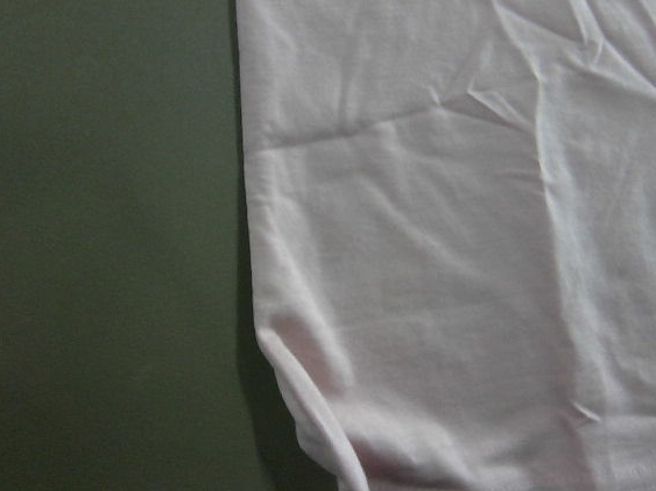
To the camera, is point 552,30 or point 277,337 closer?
point 277,337

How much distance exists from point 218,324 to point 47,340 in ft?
0.16

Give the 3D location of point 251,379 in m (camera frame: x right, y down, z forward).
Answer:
(-0.023, 0.041, 0.165)

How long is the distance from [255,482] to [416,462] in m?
0.05

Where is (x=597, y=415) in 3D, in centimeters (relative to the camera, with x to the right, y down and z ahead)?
(9.1, 5.8, 18.4)

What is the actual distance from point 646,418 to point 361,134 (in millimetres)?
138

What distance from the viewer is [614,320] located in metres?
0.19

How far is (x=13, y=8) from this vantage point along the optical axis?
0.17 m

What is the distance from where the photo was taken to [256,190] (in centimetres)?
17.2

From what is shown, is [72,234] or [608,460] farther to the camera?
[608,460]

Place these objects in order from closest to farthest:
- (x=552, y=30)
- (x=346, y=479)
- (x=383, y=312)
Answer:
1. (x=346, y=479)
2. (x=383, y=312)
3. (x=552, y=30)

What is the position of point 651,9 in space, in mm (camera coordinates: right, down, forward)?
(126, -92, 210)

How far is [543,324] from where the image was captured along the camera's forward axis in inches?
7.28

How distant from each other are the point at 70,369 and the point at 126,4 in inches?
4.51

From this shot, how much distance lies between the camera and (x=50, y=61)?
0.541 ft

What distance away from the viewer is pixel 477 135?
0.621 ft

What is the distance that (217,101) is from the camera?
6.85 inches

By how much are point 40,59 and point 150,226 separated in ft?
0.20

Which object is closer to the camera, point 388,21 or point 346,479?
point 346,479

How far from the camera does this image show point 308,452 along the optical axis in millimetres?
164

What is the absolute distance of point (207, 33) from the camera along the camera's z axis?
0.576 ft

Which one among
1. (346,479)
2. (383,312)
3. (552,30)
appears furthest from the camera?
(552,30)

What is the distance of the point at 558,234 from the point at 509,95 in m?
0.05
